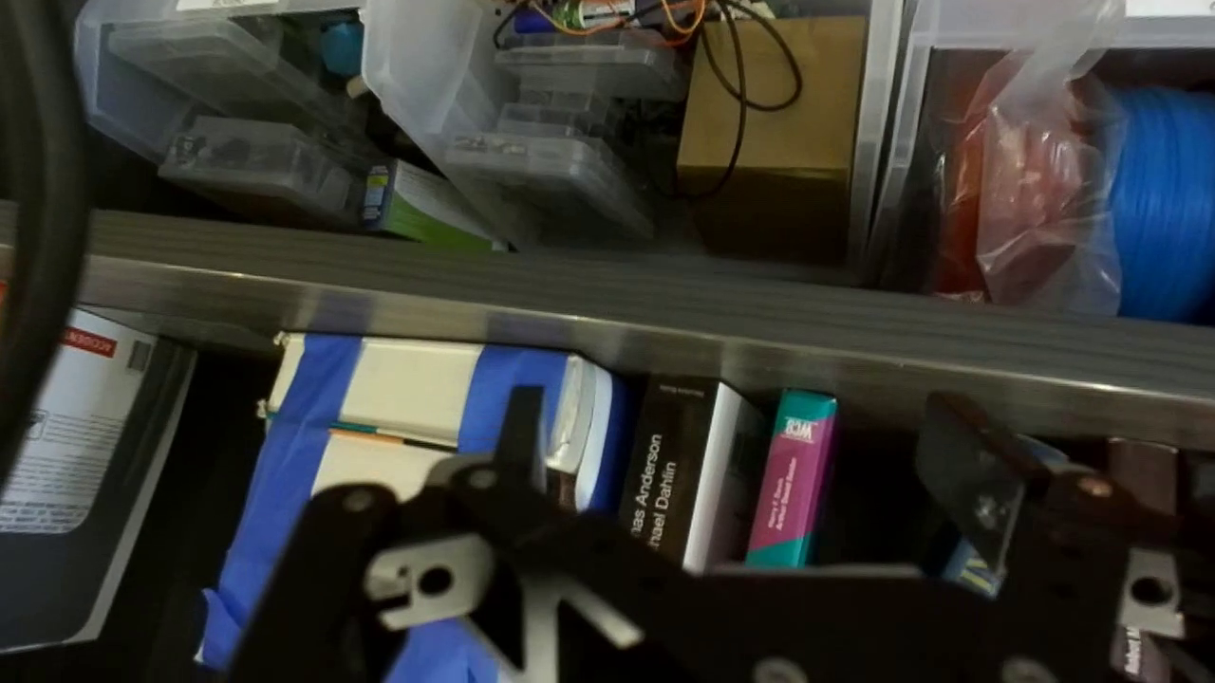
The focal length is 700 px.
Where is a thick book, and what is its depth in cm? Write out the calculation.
Pixel: (799, 452)
Edge pixels: (763, 475), (824, 488)
Apparent size = sqrt((824 - 763)**2 + (488 - 475)**2) = 62 px
Physical size ~ 2.4 cm
Distance = focal length * physical size / apparent size = 700 * 2.4 / 62 = 27.1 cm
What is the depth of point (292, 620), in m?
0.083
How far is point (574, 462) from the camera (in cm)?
30.4
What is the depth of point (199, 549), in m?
0.534
